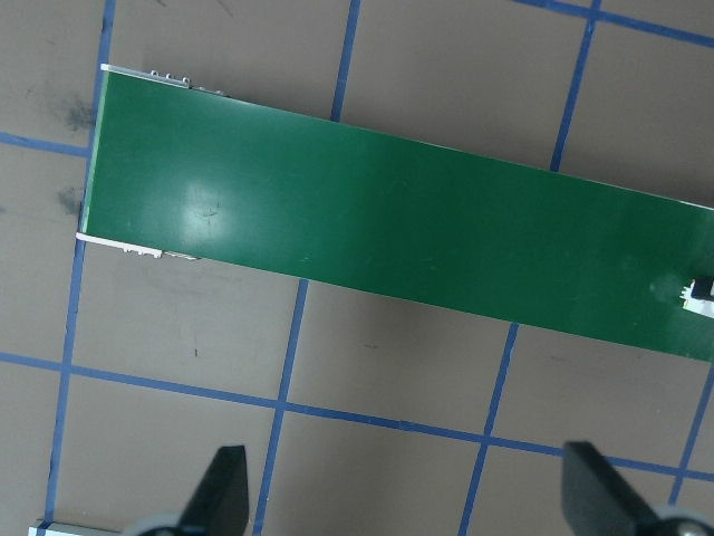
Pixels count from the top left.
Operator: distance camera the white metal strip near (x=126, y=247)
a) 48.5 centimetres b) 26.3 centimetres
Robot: a
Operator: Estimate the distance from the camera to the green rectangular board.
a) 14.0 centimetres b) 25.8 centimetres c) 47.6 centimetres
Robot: c
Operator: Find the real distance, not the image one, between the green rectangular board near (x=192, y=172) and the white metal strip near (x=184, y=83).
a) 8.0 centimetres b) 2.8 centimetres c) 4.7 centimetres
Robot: a
